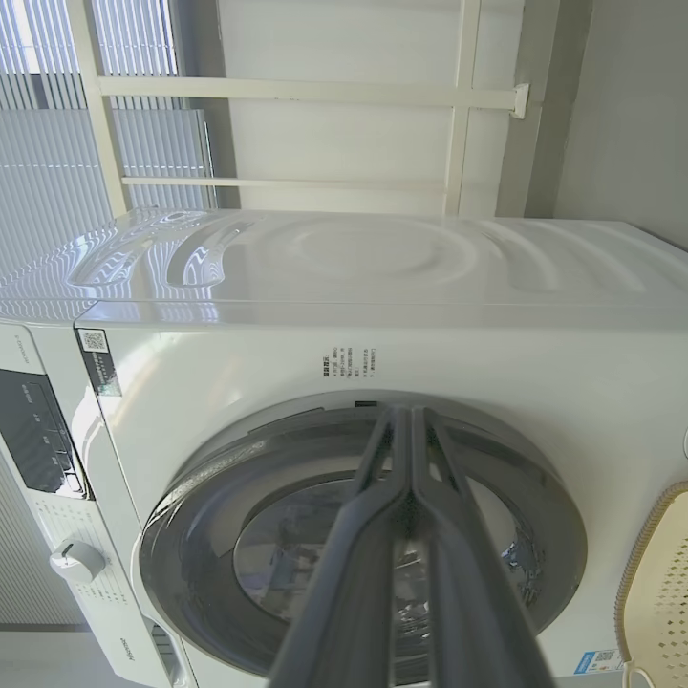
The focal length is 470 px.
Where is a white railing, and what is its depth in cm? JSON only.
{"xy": [458, 96], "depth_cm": 105.7}
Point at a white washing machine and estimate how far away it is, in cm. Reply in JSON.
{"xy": [194, 352], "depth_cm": 39.0}
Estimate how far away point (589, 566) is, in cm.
57.6
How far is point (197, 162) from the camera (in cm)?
112.5
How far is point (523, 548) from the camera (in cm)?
49.2
